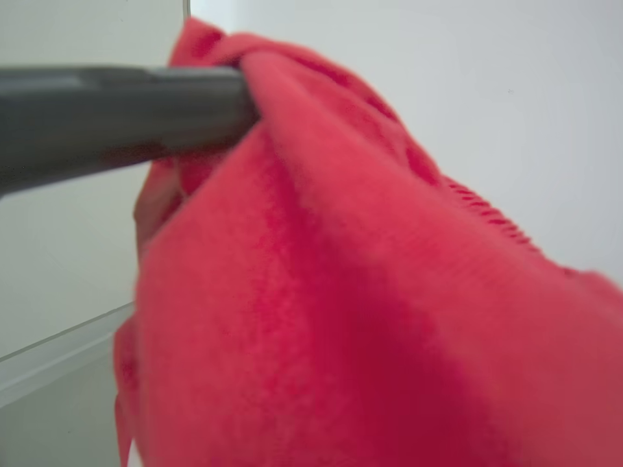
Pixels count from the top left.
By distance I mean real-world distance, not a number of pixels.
Measured point to point, the point at (78, 215) and the point at (317, 20) are 610 mm apart.
The scene depth at the point at (58, 253) is 597 mm.
The camera sees the point at (582, 205) at a depth of 455 mm.
Between the point at (108, 257) and the point at (97, 191), the distance is 141 mm.
The range from the camera to the point at (87, 265) is 644 mm.
Along the camera's viewing axis, the point at (108, 257) is 674 mm out.
